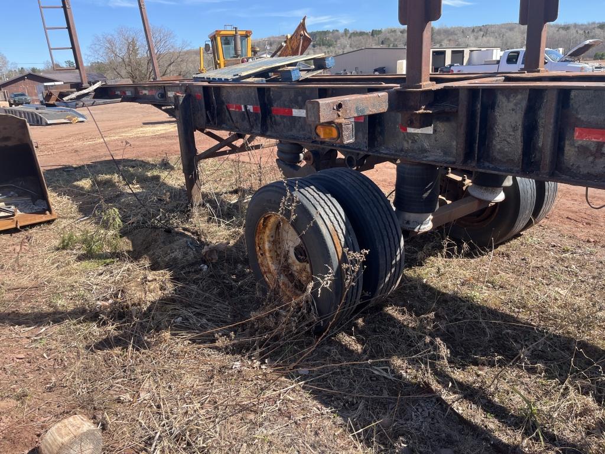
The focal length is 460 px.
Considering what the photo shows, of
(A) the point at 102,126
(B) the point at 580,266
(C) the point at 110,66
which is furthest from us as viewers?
(C) the point at 110,66

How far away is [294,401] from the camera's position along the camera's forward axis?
8.74ft

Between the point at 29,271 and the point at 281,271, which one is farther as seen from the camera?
the point at 29,271

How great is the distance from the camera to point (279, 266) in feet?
11.5

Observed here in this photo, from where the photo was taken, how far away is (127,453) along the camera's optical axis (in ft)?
7.64

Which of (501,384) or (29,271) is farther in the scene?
(29,271)

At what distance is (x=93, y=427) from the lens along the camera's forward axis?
2309 millimetres

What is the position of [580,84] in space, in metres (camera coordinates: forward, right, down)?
(2.16, 1.30, -0.67)

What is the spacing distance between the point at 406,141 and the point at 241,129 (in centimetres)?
220

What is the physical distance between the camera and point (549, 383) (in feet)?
8.96

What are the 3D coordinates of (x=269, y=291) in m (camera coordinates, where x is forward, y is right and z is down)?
(3.42, -0.24, 0.47)

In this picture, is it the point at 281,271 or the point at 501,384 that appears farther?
the point at 281,271

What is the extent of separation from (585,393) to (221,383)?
83.6 inches

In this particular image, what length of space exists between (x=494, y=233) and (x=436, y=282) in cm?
93

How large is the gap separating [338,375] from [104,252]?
2995 mm

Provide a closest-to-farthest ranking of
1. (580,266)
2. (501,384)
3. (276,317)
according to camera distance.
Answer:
(501,384) → (276,317) → (580,266)

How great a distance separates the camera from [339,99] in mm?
2441

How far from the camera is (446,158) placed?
283 cm

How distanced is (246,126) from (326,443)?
125 inches

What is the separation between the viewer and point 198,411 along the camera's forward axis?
101 inches

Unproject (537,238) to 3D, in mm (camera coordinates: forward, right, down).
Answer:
(4910, 2497, 122)

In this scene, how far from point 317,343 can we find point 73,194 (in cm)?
560

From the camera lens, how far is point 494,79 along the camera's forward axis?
11.0 feet
